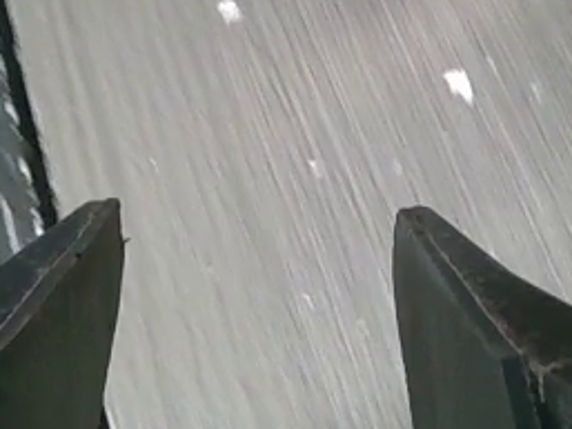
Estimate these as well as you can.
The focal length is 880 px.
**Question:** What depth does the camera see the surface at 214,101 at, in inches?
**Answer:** 14.1 inches.

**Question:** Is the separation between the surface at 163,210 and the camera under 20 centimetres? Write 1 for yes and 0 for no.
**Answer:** 0

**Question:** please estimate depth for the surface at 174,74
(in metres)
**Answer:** 0.369 metres.

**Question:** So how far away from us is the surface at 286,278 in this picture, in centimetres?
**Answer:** 33.5 centimetres.

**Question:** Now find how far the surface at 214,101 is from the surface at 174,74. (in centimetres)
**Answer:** 2.5 centimetres.

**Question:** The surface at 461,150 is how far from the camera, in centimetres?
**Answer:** 30.4 centimetres.

